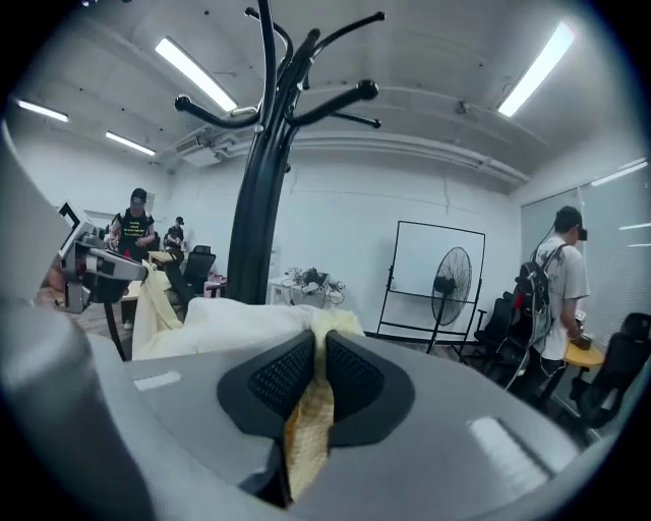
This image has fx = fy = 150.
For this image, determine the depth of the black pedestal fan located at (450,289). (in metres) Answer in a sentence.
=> In camera coordinates, the black pedestal fan located at (450,289) has a depth of 1.257 metres.
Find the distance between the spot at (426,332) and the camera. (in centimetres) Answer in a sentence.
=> In this image, the depth of the spot at (426,332) is roughly 192.0 centimetres.
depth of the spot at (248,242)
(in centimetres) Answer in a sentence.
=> Measured from the camera, the spot at (248,242) is 16.3 centimetres away.
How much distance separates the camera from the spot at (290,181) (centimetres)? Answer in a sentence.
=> From where the picture was taken, the spot at (290,181) is about 240.0 centimetres away.
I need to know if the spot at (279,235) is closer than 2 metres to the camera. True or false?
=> False
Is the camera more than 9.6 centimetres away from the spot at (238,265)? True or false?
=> True
